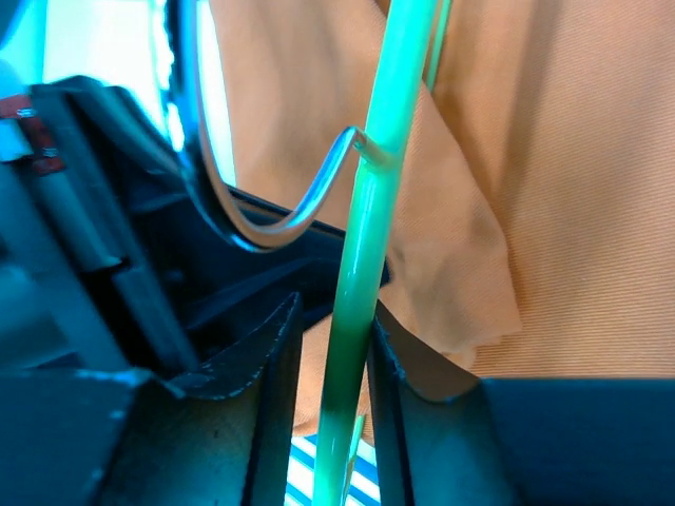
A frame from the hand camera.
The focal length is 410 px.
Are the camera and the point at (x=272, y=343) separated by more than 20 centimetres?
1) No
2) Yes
1
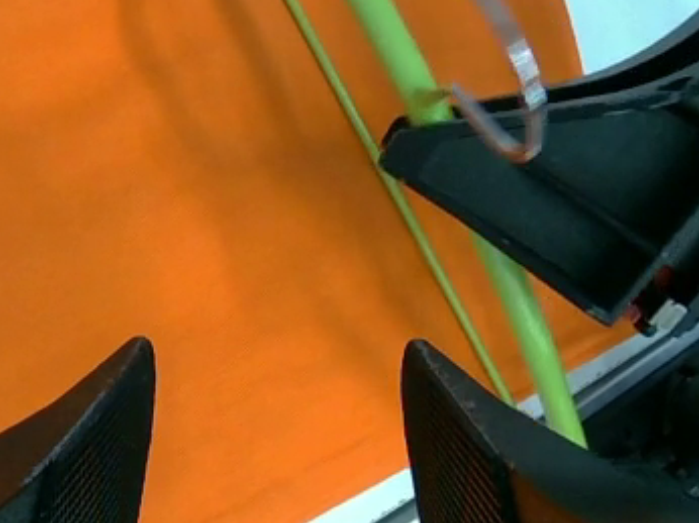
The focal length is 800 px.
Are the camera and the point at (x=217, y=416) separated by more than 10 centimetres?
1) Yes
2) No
1
